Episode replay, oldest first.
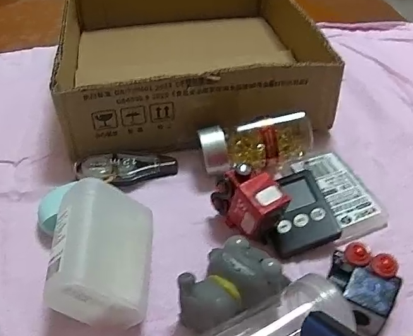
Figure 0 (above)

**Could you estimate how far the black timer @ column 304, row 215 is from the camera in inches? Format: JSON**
{"answer_in": 13.6}

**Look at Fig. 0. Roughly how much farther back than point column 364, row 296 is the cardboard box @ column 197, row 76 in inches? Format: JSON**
{"answer_in": 3.6}

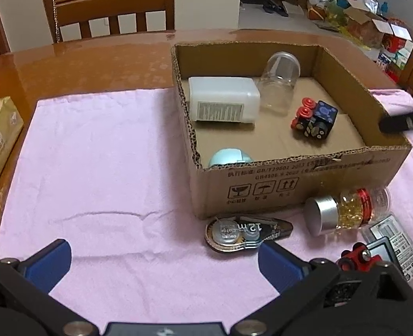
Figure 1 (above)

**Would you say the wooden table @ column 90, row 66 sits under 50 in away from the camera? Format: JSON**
{"answer": true}

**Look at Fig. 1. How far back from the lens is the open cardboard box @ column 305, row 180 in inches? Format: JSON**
{"answer_in": 10.5}

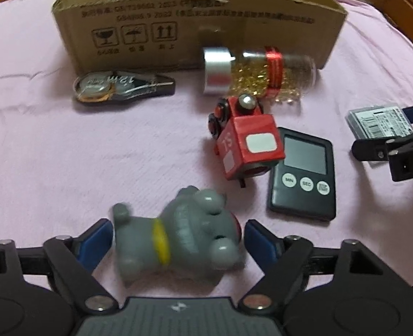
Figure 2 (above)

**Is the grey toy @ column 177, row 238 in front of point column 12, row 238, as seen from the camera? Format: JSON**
{"answer": true}

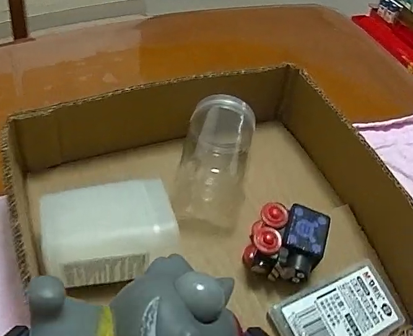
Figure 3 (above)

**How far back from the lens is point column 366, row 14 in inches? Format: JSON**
{"answer_in": 98.4}

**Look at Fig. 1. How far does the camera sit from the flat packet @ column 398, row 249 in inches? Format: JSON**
{"answer_in": 10.3}

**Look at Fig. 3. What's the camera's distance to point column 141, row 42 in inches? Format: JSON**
{"answer_in": 20.8}

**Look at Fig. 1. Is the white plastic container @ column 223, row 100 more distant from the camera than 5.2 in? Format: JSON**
{"answer": true}

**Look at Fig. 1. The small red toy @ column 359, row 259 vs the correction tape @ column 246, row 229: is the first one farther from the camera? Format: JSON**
{"answer": false}

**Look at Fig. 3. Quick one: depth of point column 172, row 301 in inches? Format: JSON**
{"answer_in": 4.8}

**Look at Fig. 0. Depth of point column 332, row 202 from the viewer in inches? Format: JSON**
{"answer_in": 14.3}

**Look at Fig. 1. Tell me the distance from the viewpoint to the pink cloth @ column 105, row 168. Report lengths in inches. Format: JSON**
{"answer_in": 12.5}

